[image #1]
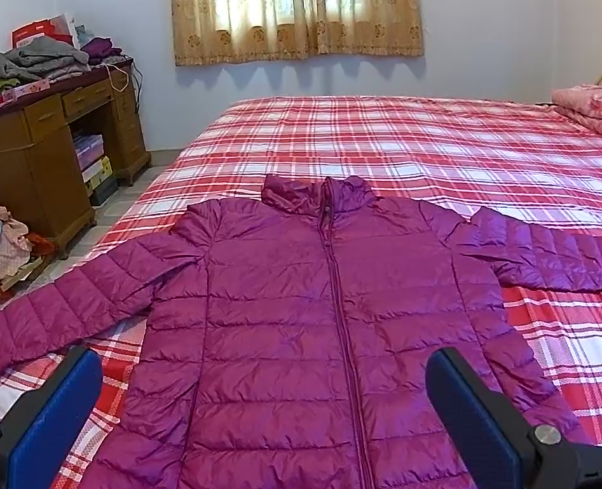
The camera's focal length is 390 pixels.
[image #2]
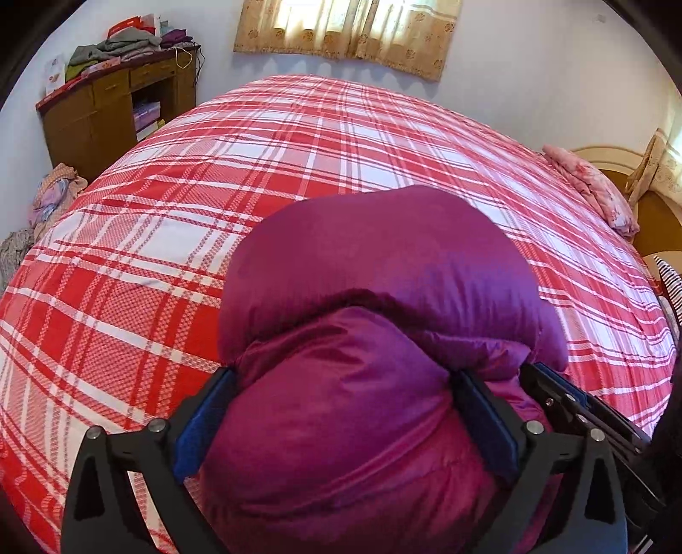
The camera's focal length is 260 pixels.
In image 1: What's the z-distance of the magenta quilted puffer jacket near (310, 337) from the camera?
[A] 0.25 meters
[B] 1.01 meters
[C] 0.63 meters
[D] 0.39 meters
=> D
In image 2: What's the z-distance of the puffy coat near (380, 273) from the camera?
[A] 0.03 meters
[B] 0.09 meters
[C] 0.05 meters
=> B
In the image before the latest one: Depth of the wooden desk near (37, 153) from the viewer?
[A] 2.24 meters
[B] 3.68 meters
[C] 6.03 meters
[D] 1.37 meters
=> D
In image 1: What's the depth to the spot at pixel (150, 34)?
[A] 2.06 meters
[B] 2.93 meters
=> A
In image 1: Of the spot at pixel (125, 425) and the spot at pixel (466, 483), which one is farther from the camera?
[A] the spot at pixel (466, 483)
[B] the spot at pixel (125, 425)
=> B
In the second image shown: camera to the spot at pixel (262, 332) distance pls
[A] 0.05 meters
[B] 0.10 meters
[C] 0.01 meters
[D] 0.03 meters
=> B
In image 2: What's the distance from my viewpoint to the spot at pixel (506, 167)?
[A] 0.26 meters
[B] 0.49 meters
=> B
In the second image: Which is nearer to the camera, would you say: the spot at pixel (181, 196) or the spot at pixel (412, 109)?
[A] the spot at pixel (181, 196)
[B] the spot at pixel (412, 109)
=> A
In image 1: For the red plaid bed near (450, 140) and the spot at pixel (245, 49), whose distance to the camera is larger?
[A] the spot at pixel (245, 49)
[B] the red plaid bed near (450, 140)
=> A
